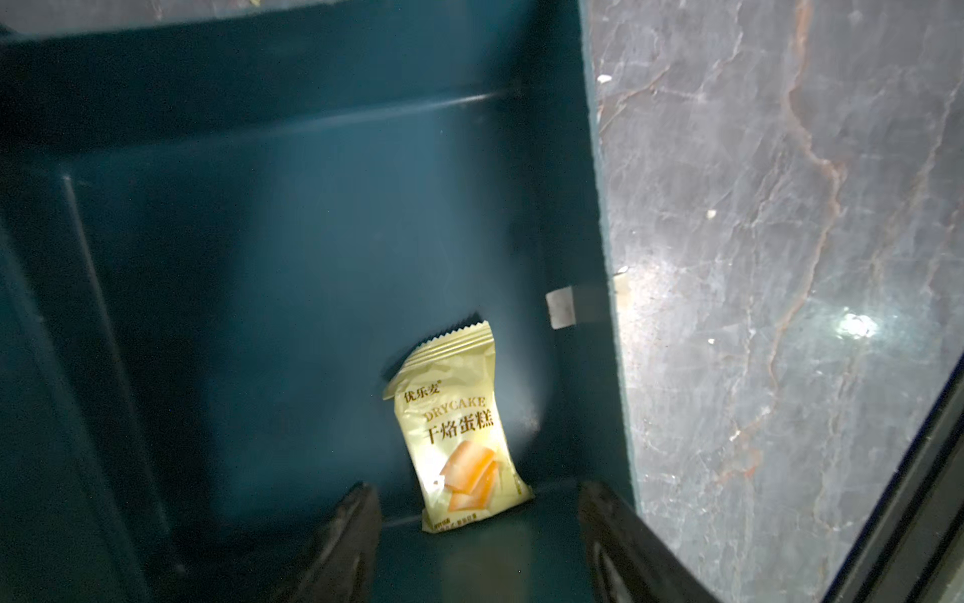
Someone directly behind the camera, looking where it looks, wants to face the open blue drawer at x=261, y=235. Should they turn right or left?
left
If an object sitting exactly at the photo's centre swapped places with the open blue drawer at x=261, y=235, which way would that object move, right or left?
left
